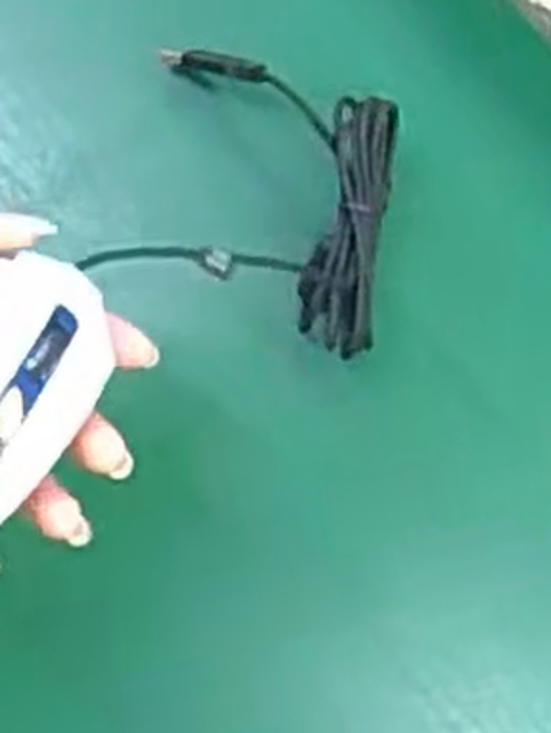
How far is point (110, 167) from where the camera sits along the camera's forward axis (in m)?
0.571

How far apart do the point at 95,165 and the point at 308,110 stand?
93 millimetres

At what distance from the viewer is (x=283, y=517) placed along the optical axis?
0.556 metres

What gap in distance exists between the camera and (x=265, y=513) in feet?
1.827

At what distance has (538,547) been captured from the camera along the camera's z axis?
54.4 centimetres

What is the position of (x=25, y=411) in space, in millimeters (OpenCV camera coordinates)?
(-74, 13, 420)

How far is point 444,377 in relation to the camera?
1.796ft

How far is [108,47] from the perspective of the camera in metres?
0.568

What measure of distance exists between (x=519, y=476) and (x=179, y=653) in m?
0.149

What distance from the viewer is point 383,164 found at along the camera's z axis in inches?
20.77

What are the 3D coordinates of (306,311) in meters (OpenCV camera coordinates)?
(0.012, -0.021, 0.538)

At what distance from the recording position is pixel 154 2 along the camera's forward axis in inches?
22.36

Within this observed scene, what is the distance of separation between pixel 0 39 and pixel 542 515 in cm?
29.5

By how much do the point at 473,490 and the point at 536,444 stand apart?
31mm

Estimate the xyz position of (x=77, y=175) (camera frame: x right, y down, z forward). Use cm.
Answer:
(-8.2, -7.9, 57.3)

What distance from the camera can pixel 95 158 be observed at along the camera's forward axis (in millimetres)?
572

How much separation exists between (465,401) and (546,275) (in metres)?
0.060
